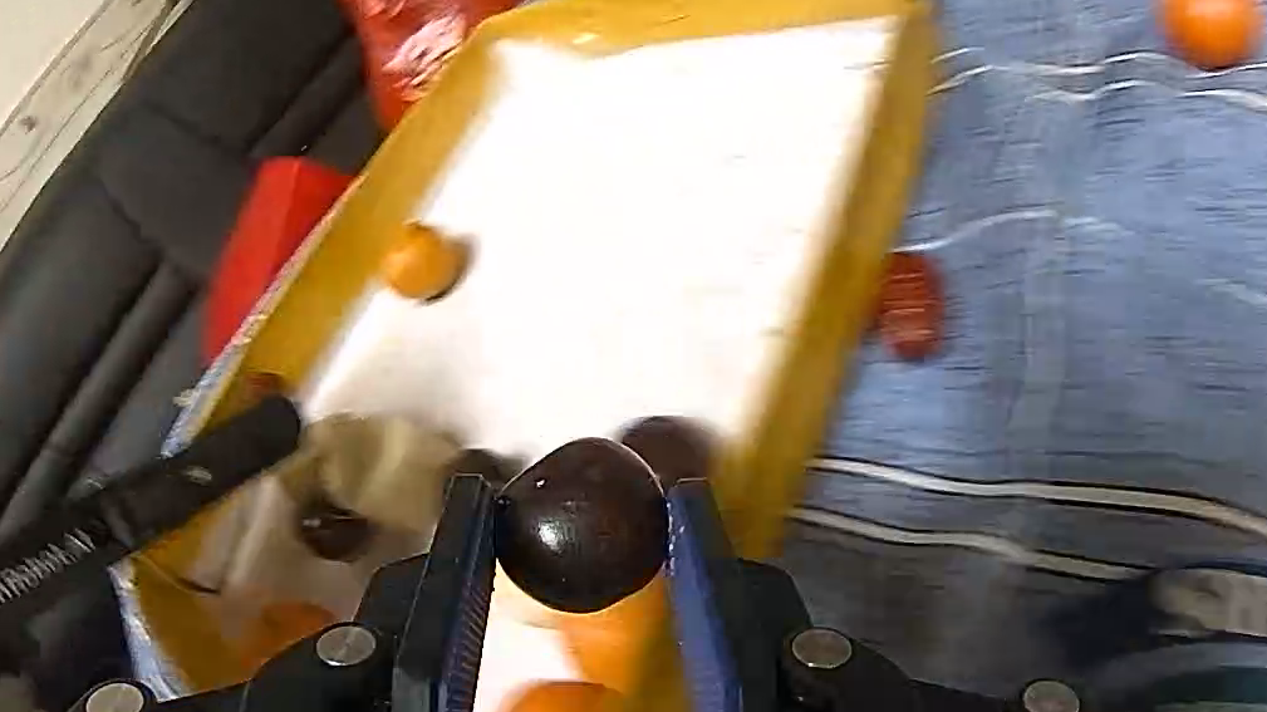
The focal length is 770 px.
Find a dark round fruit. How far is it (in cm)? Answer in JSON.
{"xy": [580, 526], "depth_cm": 11.2}
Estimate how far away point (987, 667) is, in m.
0.130
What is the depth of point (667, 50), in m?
0.334
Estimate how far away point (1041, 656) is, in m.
0.124
